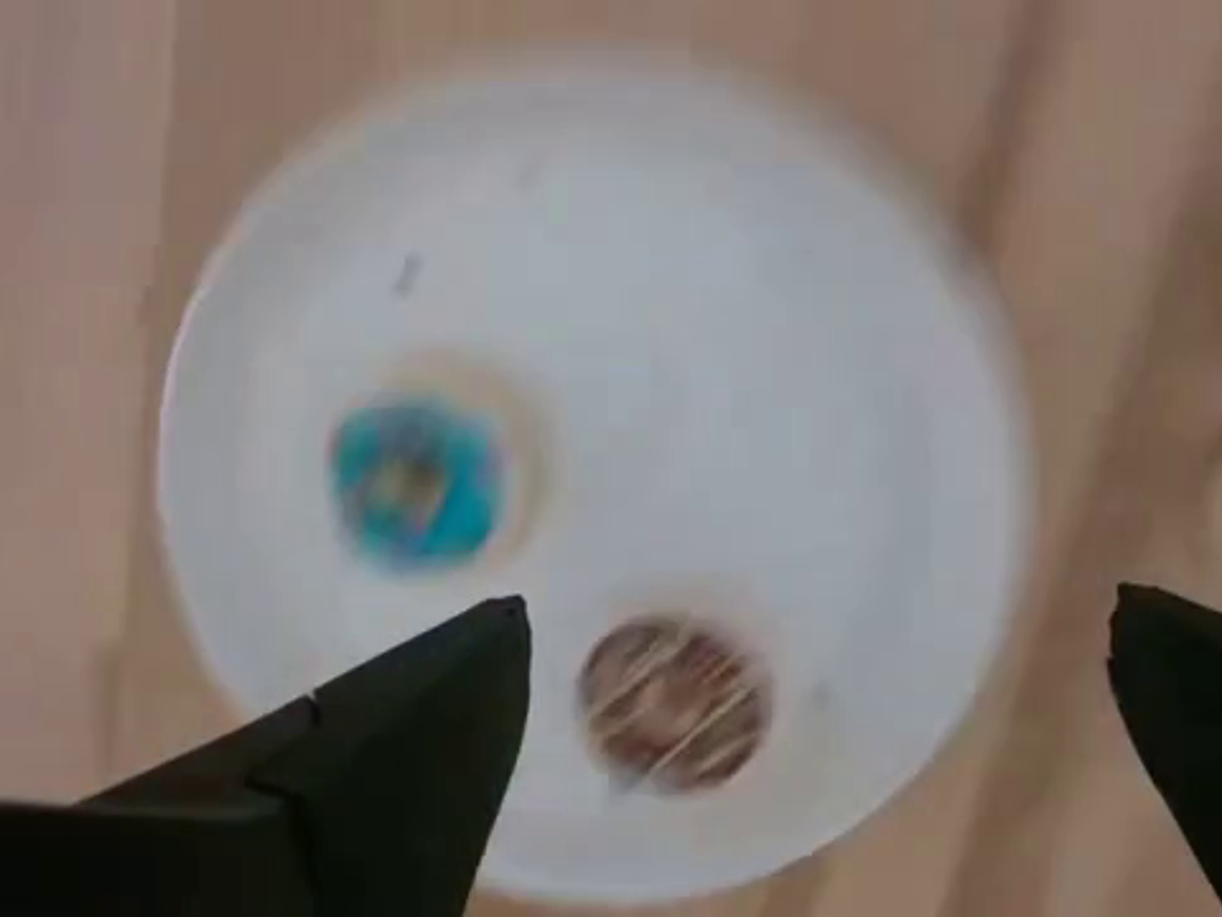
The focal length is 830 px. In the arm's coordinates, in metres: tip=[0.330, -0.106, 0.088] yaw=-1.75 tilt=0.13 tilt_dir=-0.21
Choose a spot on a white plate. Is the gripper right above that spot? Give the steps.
White plate: pixel (859, 383)
Spot straight below the gripper: (779, 462)
Gap right in the picture: about 0.018 m
Gap up in the picture: about 0.019 m
Picture right, in the arm's axes = (cos(yaw), sin(yaw)) = (cos(-1.75), sin(-1.75)) = (-0.178, -0.984)
Picture up, in the arm's axes = (-sin(yaw), cos(yaw)) = (0.984, -0.178)
Move = gap right * picture right + gap up * picture up = 0.018 * (-0.178, -0.984) + 0.019 * (0.984, -0.178) = (0.015, -0.021) m
New position = tip + move = (0.330, -0.106) + (0.015, -0.021) = (0.345, -0.127) m
Distance to move = sqrt(0.015^2 + (-0.021)^2) = 0.026 m
Lined up (within 0.02 m)? 0.026 >= 0.02, so no
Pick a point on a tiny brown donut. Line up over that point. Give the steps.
Tiny brown donut: pixel (673, 701)
Spot straight below the gripper: (779, 462)
Gap right in the picture: about -0.027 m
Gap up in the picture: about -0.061 m
Picture right, in the arm's axes = (cos(yaw), sin(yaw)) = (cos(-1.75), sin(-1.75)) = (-0.178, -0.984)
Picture up, in the arm's axes = (-sin(yaw), cos(yaw)) = (0.984, -0.178)
Move = gap right * picture right + gap up * picture up = -0.027 * (-0.178, -0.984) + (-0.061) * (0.984, -0.178) = (-0.055, 0.037) m
New position = tip + move = (0.330, -0.106) + (-0.055, 0.037) = (0.275, -0.069) m
Distance to move = sqrt((-0.055)^2 + 0.037^2) = 0.066 m
Already lined up (within 0.02 m)? 0.066 >= 0.02, so no
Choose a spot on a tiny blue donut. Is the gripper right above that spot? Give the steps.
Tiny blue donut: pixel (413, 480)
Spot straight below the gripper: (779, 462)
Gap right in the picture: about -0.089 m
Gap up in the picture: about -0.004 m
Picture right, in the arm's axes = (cos(yaw), sin(yaw)) = (cos(-1.75), sin(-1.75)) = (-0.178, -0.984)
Picture up, in the arm's axes = (-sin(yaw), cos(yaw)) = (0.984, -0.178)
Move = gap right * picture right + gap up * picture up = -0.089 * (-0.178, -0.984) + (-0.004) * (0.984, -0.178) = (0.012, 0.088) m
New position = tip + move = (0.330, -0.106) + (0.012, 0.088) = (0.342, -0.018) m
Distance to move = sqrt(0.012^2 + 0.088^2) = 0.089 m
Lined up (within 0.02 m)? 0.089 >= 0.02, so no
